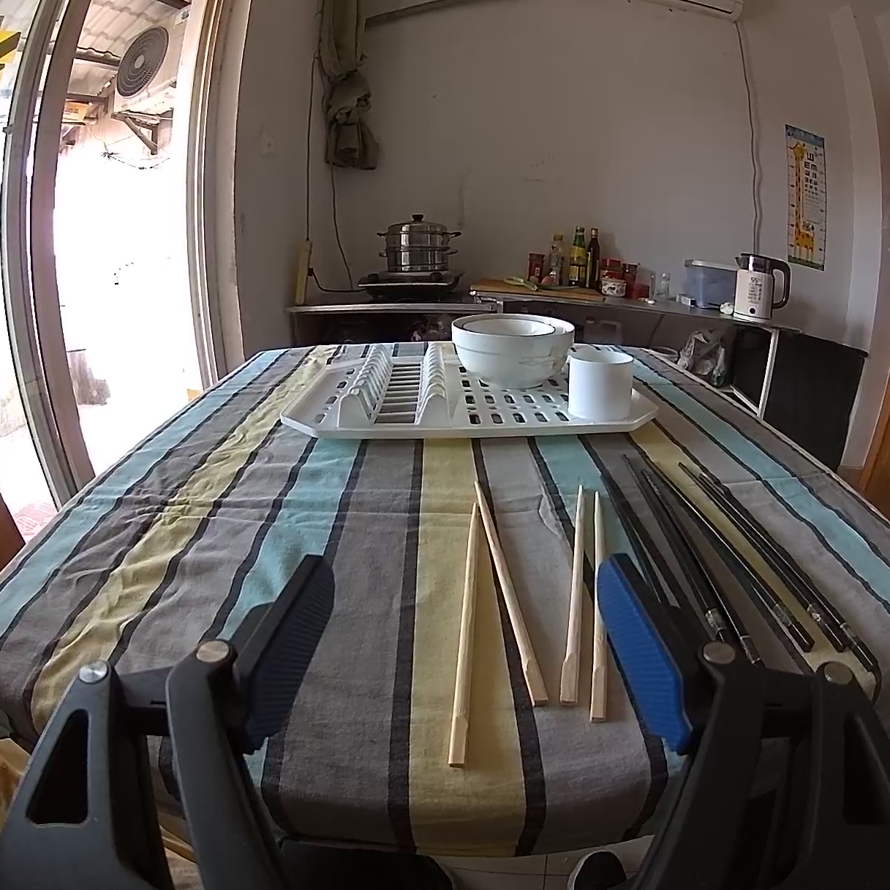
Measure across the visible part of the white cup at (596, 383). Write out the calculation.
Real size ~ 6.6 cm
Opposite edges: (568, 382), (632, 385)
Size in the image = sqrt((632 - 568)**2 + (385 - 382)**2) = 64 px
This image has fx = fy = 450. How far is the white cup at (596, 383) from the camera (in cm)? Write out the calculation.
Distance from the camera = focal length * real size / size in the image = 450 * 6.6 / 64 = 46.4 cm
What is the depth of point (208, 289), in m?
1.17
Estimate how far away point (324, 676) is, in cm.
18.0
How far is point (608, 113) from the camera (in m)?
1.45
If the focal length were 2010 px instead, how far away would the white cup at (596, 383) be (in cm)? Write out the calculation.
Distance from the camera = focal length * real size / size in the image = 2010 * 6.6 / 64 = 207.3 cm
